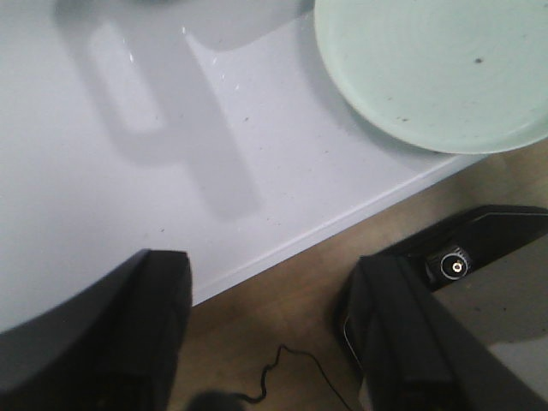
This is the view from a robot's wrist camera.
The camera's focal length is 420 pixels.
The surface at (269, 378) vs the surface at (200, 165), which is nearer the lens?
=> the surface at (200, 165)
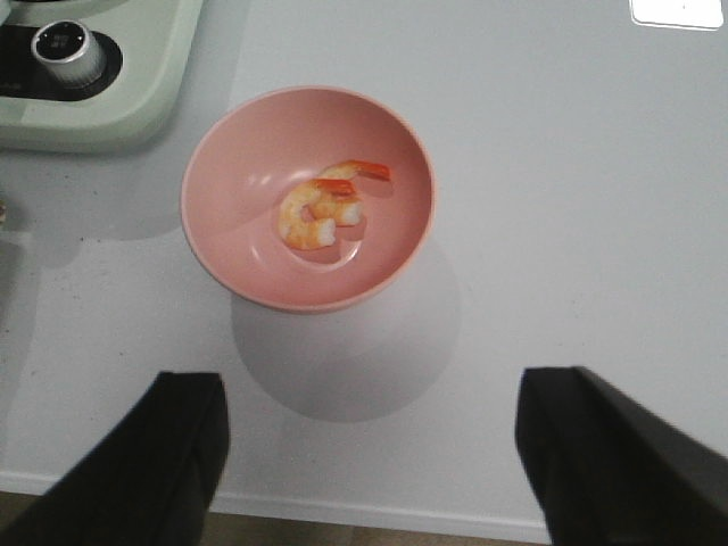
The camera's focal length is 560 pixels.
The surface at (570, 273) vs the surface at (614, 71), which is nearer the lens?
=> the surface at (570, 273)
